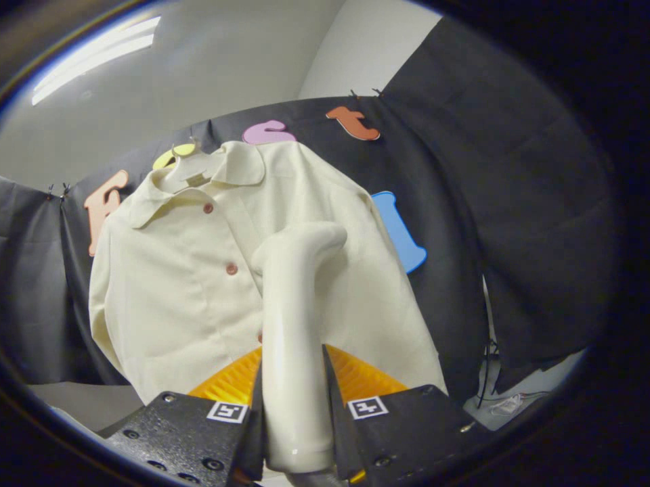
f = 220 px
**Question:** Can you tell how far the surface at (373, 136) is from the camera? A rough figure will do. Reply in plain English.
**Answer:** 828 mm or so.

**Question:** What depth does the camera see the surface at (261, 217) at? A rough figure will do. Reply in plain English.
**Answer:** Depth: 277 mm.

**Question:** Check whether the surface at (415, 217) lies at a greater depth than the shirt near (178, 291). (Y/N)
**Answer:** Y

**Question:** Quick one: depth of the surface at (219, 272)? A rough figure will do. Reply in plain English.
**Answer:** 236 mm or so.

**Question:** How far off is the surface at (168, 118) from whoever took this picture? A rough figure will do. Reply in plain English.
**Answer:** About 1401 mm from the camera.

